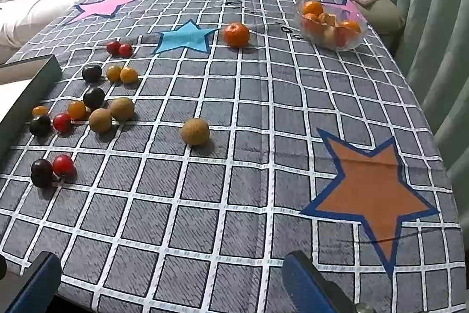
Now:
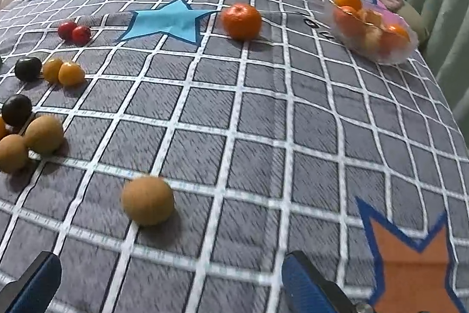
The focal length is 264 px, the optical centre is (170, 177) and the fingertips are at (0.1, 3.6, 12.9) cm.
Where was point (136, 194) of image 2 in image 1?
[189, 126]
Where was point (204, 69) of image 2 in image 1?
[215, 67]
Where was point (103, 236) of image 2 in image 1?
[170, 155]
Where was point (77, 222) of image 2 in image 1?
[153, 151]
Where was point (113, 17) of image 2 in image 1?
[146, 38]
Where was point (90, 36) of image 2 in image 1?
[132, 51]
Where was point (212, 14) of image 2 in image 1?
[215, 31]
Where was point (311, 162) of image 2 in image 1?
[285, 111]
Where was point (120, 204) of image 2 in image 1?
[178, 138]
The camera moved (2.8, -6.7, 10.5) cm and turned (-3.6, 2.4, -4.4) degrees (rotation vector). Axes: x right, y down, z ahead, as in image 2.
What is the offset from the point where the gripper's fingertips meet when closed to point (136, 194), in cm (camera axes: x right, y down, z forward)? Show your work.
In image 1: (189, 126)
Lens distortion: small
With the camera's turn undone = (189, 126) rotated by (3.6, -2.4, 4.4) degrees = (183, 110)
Shift in y = 110 − 194 = -84 px
Pixels from centre = 110 − 177 = -67 px
Depth = (focal length × move down − pixels from centre × move ahead) ÷ shift = (264 × (-6.7) − (-67) × 10.5) ÷ (-84) = (-1768.8 − (-703.5)) ÷ (-84) = -1065.3 ÷ (-84) = 12.7 cm
Right of the camera = (x − centre x) × depth ÷ focal length = (136 − 170) × 12.7 ÷ 264 = -1.6 cm
Down from the camera = (y − centre y) × depth ÷ focal length = (194 − 177) × 12.7 ÷ 264 = 0.8 cm
From the fingertips = (right, down, depth) − fingertips = (-1.6, 0.8, 12.7) − (0.1, 3.6, 12.9) = (-1.7, -2.8, -0.2) cm
If I closed now, would that point be between the fingertips? no
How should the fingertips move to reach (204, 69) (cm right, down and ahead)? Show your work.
In image 1: (215, 67)
Lens distortion: too large to triangulate
Depth by eye ≈ 19.8 cm
Right of the camera ≈ 2.7 cm
Down from the camera ≈ -8.7 cm
From the fingertips = (right, down, depth) − fingertips = (2.7, -8.7, 19.8) − (0.1, 3.6, 12.9) = (2.6, -12.3, 6.9) cm
If I closed now, would that point be between the fingertips? no
